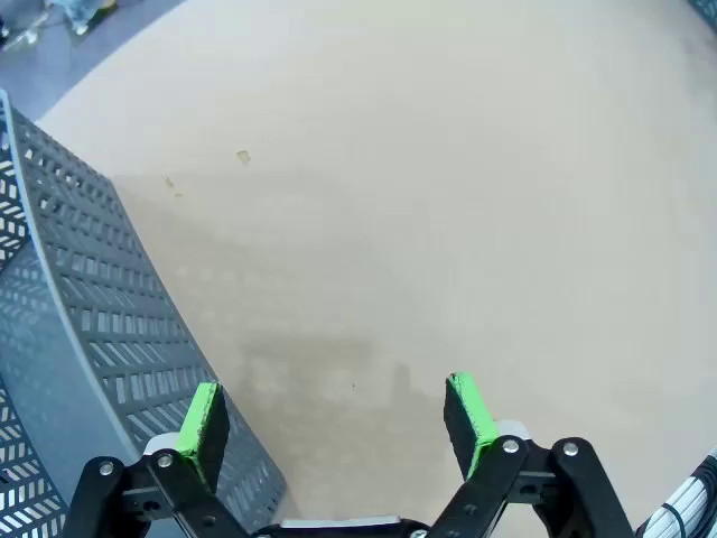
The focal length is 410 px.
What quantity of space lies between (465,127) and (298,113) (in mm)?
116

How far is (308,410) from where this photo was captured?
0.800 feet

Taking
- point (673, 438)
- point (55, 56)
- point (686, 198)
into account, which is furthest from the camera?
point (55, 56)

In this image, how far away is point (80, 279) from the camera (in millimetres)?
158

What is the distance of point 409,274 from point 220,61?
0.724ft

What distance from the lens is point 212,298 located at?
0.839 ft

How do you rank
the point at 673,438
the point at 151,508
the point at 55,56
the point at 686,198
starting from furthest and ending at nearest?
the point at 55,56 > the point at 686,198 > the point at 673,438 > the point at 151,508

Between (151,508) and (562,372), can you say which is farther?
(562,372)

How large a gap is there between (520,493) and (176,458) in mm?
94

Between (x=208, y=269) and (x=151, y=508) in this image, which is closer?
(x=151, y=508)

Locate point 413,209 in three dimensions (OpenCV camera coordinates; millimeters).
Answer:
(35, -40, 255)

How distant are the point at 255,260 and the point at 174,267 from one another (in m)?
0.061

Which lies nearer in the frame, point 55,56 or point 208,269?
point 208,269

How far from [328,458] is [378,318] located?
0.096m

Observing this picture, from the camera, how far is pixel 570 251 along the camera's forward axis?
247 mm

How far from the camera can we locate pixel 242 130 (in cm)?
26.9

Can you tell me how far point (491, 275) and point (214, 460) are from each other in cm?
19.5

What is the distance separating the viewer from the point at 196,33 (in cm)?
28.4

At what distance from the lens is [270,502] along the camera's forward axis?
7.87 inches

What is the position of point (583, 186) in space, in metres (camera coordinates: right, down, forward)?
(0.158, -0.060, 0.251)

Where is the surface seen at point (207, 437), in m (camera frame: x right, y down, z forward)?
(-0.046, 0.051, 0.112)

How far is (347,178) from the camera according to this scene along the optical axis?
0.852ft

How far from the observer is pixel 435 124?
26.2cm
